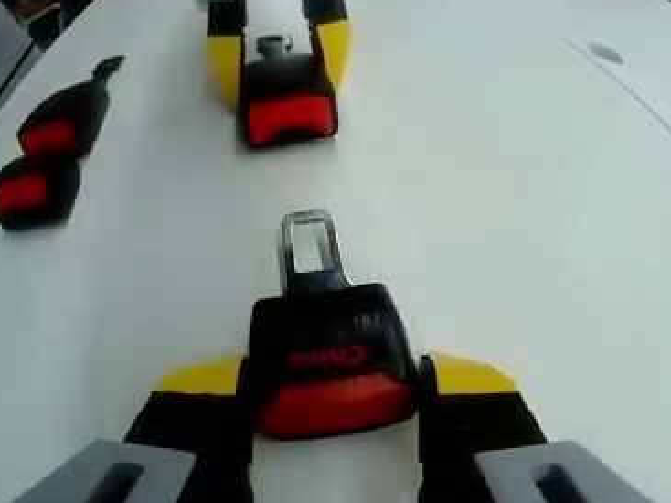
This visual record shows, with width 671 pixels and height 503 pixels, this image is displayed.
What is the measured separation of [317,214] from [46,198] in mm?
144

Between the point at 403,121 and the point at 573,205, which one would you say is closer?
the point at 573,205

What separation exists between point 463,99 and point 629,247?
5.38 inches

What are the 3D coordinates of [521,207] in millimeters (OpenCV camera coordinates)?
(89, -18, 169)

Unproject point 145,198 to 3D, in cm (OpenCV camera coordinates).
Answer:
(-9.8, -2.5, 18.1)

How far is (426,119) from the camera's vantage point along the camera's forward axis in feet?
0.69

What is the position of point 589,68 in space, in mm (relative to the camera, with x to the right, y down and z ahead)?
(223, -147, 252)

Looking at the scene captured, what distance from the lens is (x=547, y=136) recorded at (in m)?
0.20

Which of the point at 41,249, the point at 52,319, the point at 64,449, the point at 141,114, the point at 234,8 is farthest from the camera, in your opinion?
the point at 141,114

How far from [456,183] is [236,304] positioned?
0.12 m

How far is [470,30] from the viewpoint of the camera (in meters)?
0.29

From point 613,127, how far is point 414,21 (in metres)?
0.20

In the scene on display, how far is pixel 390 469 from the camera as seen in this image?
10.9 cm

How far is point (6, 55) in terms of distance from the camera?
294 mm

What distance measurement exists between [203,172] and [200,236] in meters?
0.04

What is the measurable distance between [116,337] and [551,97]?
29.1 centimetres

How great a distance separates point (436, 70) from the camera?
24.4cm

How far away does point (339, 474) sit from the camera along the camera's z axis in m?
0.11

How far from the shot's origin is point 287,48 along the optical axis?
0.27 metres

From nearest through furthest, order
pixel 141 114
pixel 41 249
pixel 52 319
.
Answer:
pixel 52 319 → pixel 41 249 → pixel 141 114

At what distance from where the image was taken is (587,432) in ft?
0.35

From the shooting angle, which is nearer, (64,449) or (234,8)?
(64,449)

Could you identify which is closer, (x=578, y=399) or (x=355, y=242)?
(x=578, y=399)
